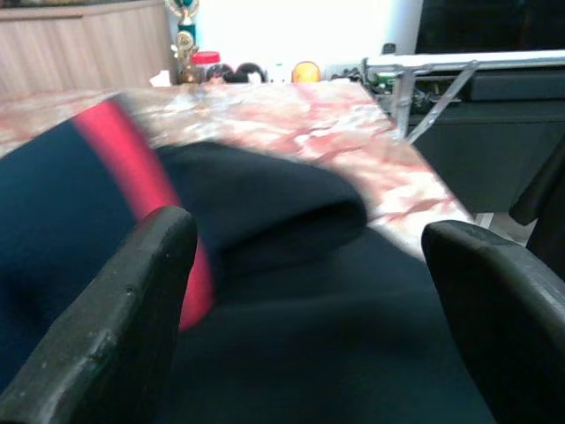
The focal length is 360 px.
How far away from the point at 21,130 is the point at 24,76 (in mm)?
362

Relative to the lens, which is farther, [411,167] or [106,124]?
[411,167]

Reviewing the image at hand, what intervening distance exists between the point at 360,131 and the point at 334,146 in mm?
73

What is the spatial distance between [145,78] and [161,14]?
0.269m

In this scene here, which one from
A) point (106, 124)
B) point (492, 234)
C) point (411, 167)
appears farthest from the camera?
point (411, 167)

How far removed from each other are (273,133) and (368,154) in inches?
5.51

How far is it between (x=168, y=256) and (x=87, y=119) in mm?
87

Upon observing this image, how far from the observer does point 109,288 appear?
0.063 m

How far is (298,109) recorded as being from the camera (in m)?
0.605

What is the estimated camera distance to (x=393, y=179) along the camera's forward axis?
1.200ft

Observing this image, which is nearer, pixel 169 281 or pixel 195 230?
pixel 169 281

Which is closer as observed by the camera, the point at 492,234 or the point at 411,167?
the point at 492,234

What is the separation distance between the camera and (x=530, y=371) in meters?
0.063

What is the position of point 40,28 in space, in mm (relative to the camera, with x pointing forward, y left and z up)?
(770, 529, 397)

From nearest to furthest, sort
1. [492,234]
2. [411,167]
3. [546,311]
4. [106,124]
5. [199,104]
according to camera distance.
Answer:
[546,311] < [492,234] < [106,124] < [411,167] < [199,104]

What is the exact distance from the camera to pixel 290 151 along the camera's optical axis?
0.439 metres

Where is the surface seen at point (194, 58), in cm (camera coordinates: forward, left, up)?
(111.6, 28.3, 48.0)

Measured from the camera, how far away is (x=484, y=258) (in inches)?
2.96

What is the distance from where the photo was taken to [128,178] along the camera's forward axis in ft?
0.430

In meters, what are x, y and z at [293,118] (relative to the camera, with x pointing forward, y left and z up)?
(0.556, -0.013, 0.145)

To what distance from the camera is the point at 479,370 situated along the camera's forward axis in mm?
78

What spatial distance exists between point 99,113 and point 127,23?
92.9 cm

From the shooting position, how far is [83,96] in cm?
74.4
